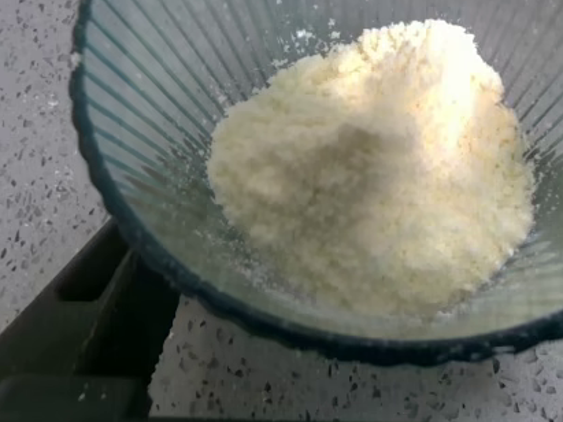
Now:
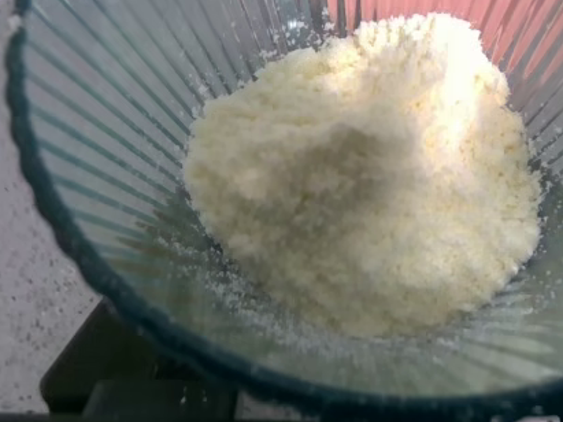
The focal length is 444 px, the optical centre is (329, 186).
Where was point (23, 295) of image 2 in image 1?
[3, 199]
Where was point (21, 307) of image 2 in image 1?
out of view
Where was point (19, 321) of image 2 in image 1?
out of view
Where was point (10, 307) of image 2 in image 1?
out of view
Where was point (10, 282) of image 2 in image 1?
out of view
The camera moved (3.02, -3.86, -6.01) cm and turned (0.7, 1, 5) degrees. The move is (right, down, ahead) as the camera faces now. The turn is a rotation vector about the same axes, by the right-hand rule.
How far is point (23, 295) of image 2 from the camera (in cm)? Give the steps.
Same point in image 1: (3, 199)
Lens distortion: small
Without the rotation = (3, 199) rotated by (-0.7, -1, -5) degrees = (-7, 234)
Shift in y = 234 − 295 = -61 px
Pixels from centre = 234 − 186 = 48 px
Depth = (focal length × move down − pixels from centre × move ahead) / shift = (444 × (-3.86) − 48 × (-6.01)) / (-61) = (-1713.84 − (-288.48)) / (-61) = -1425.36 / (-61) = 23.4 cm
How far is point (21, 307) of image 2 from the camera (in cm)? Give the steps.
Same point in image 1: out of view, so can't triangulate
Depth by eye ≈ 22.8 cm
